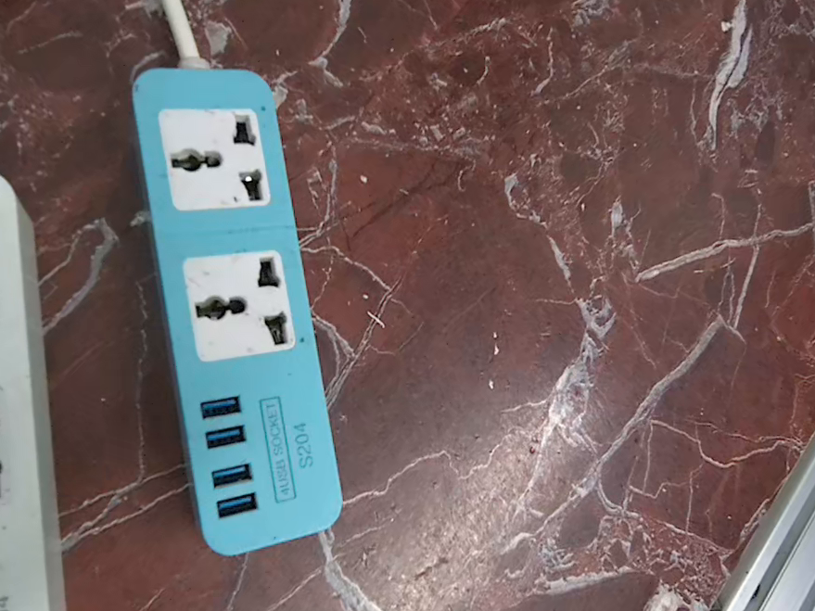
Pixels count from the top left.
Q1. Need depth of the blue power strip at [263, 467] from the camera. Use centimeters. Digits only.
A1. 21.5

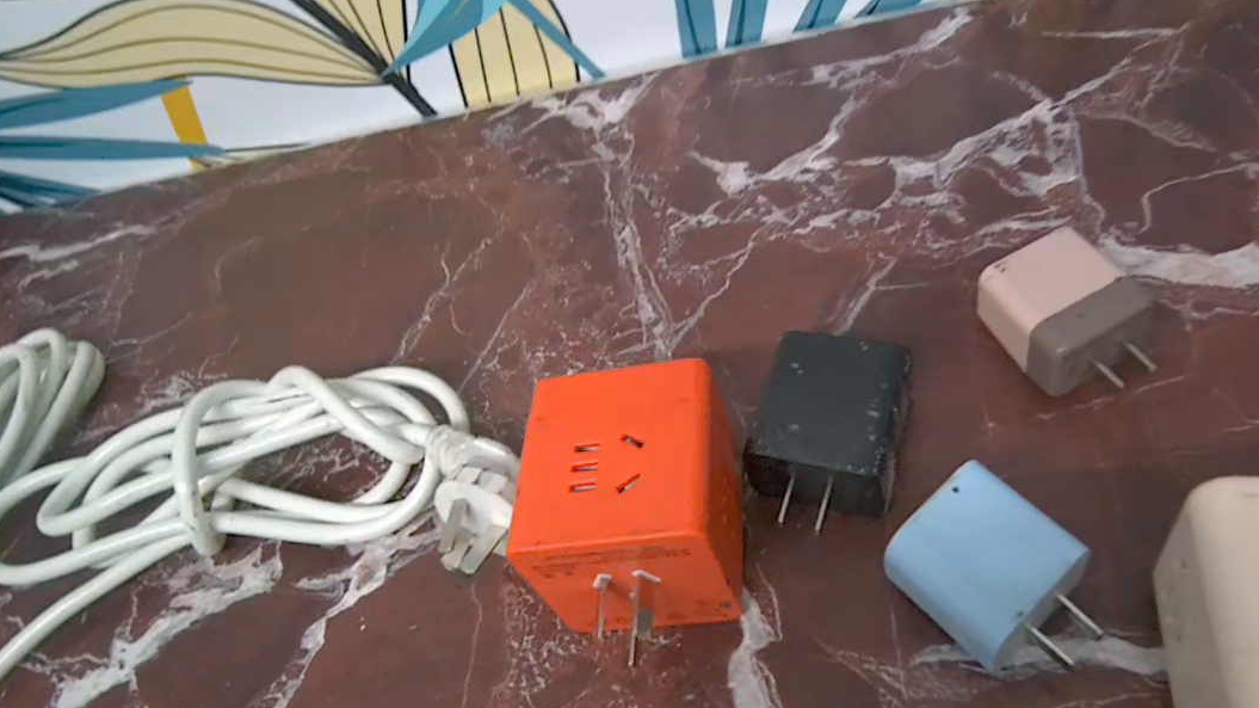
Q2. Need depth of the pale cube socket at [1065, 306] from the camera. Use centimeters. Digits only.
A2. 27.5

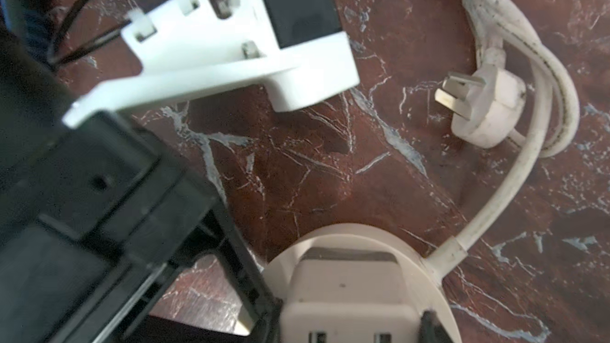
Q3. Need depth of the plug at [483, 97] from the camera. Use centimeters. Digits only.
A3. 14.6

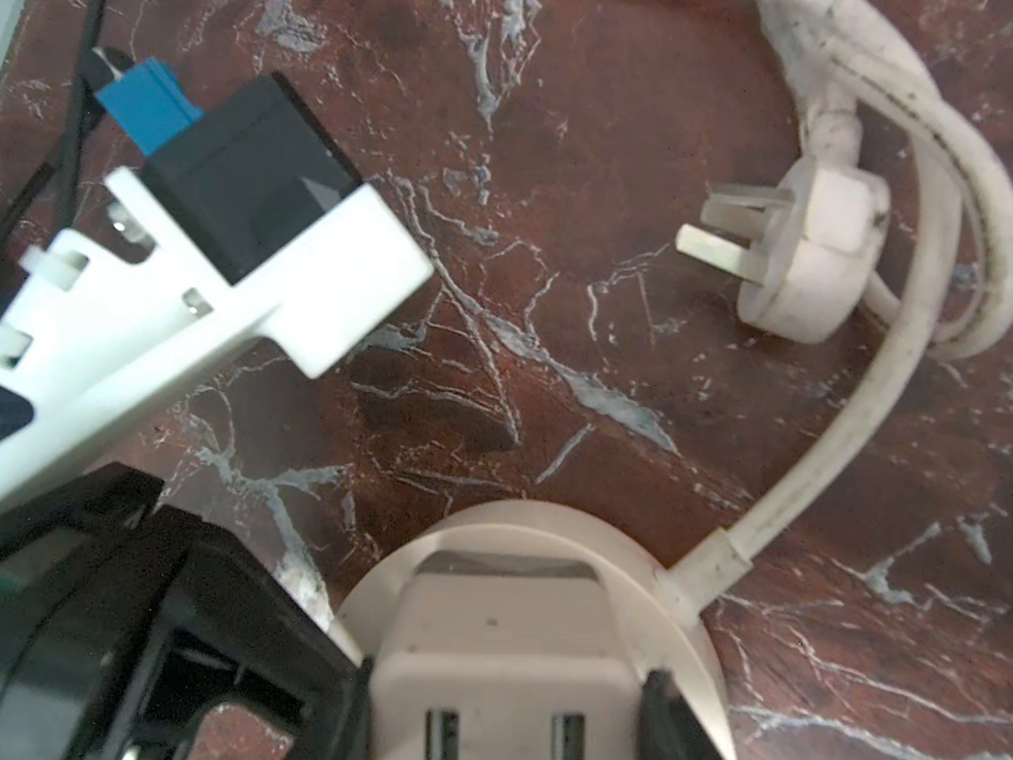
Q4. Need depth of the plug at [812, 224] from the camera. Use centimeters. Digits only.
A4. 11.8

